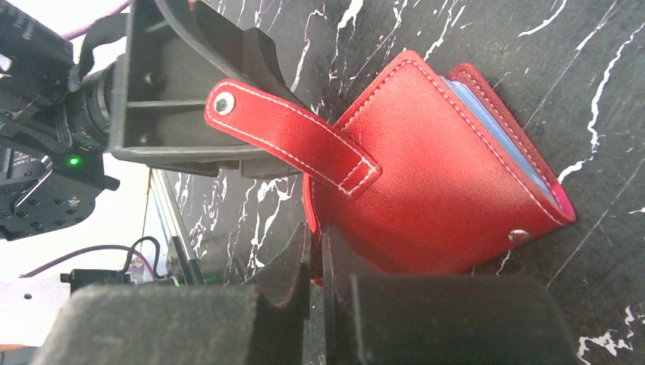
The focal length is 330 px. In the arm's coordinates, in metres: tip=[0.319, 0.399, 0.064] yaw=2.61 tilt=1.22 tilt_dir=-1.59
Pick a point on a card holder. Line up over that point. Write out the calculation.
Card holder: pixel (430, 180)
Going straight down, the gripper lands at: (387, 225)
Error right in the image ≈ 0.047 m
Error up in the image ≈ 0.018 m
Image right, in the arm's axes = (cos(yaw), sin(yaw)) = (cos(2.61), sin(2.61)) = (-0.862, 0.507)
Image up, in the arm's axes = (-sin(yaw), cos(yaw)) = (-0.507, -0.862)
Move = error right · image right + error up · image up = 0.047 · (-0.862, 0.507) + 0.018 · (-0.507, -0.862) = (-0.050, 0.008) m
Target = tip + move = (0.319, 0.399) + (-0.050, 0.008) = (0.269, 0.407) m
Distance to move = √((-0.050)² + 0.008²) = 0.051 m
Already lined up (within 0.02 m)? 0.051 ≥ 0.02, so no
